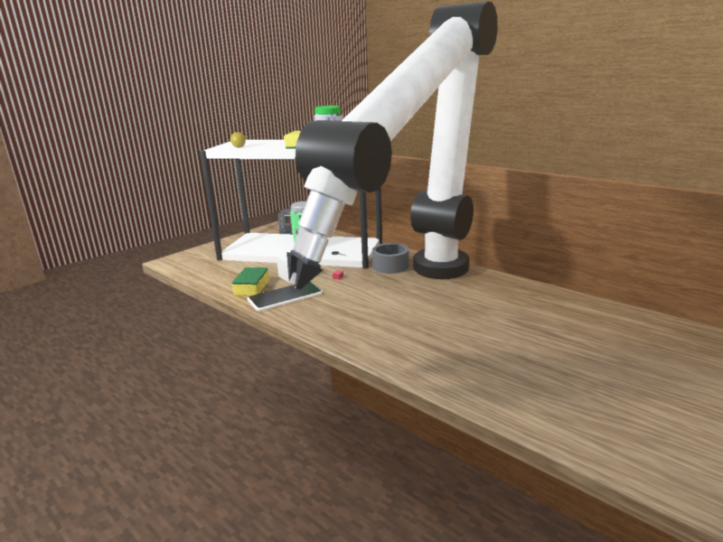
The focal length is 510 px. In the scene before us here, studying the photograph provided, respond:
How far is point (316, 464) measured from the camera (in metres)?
1.788

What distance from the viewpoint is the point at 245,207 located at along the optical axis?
5.008 ft

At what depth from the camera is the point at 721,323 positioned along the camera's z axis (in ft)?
3.618

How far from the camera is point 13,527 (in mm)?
1593

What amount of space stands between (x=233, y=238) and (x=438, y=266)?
27.37 inches

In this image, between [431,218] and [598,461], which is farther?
[431,218]

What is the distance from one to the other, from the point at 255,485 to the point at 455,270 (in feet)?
3.460

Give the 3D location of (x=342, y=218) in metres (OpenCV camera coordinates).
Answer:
(-0.069, -0.189, 1.808)

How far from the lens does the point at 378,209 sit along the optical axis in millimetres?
1426

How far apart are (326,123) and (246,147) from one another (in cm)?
58.1

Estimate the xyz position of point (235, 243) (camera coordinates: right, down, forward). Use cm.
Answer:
(-36.8, -8.0, 147.7)

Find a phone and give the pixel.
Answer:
(283, 296)

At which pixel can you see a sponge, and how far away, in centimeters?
[250,281], 117.5 centimeters

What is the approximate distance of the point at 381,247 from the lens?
1328mm

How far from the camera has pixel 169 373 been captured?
7.726ft

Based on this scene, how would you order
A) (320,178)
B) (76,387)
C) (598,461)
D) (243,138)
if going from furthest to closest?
(76,387) → (243,138) → (320,178) → (598,461)

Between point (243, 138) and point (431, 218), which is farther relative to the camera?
point (243, 138)

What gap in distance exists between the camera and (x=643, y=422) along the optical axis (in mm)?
733

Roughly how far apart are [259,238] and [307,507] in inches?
34.31
